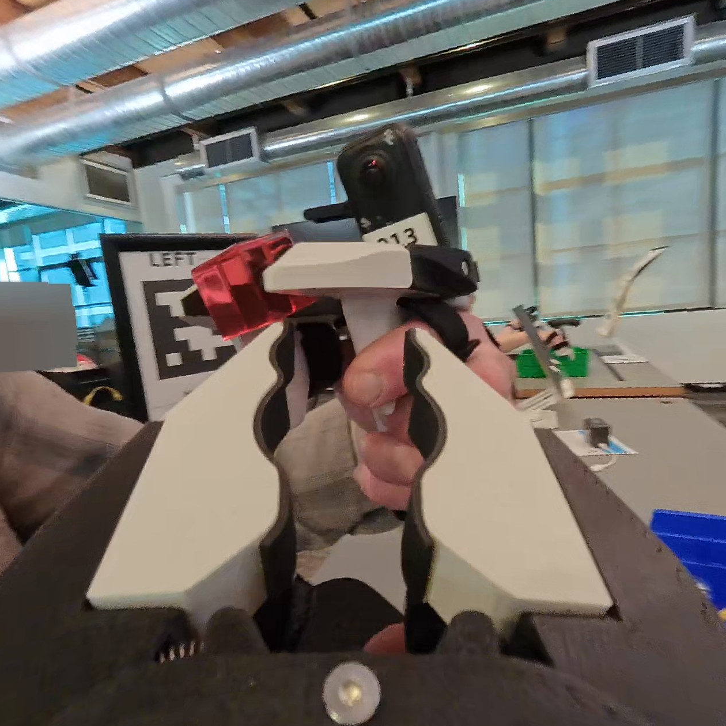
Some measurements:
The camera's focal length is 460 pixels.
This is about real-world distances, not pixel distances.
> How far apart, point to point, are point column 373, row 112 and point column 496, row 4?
1.83 m.
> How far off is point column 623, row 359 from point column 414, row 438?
2.47 m.
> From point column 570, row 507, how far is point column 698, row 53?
4.95 m.
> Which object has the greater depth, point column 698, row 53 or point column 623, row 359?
Point column 698, row 53.
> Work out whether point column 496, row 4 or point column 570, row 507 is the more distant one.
Point column 496, row 4.
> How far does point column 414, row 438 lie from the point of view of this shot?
0.11 m.
